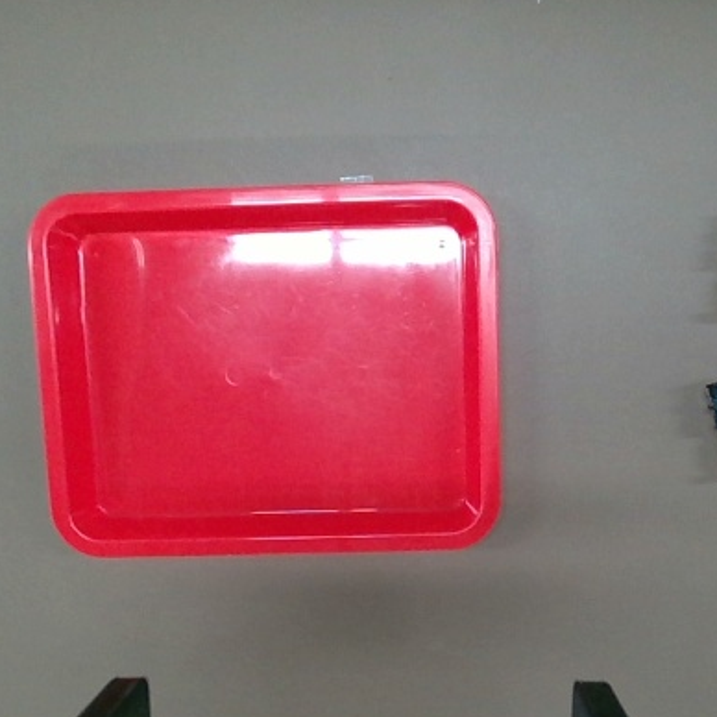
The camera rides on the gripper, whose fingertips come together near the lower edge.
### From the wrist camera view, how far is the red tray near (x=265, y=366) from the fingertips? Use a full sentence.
From the end effector fingertips to the red tray near (x=265, y=366) it is 40 centimeters.

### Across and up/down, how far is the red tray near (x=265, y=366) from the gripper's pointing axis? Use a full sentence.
In the tool frame, pointing the fingers straight at the red tray near (x=265, y=366) calls for a shift of 10 centimeters left and 7 centimeters up.

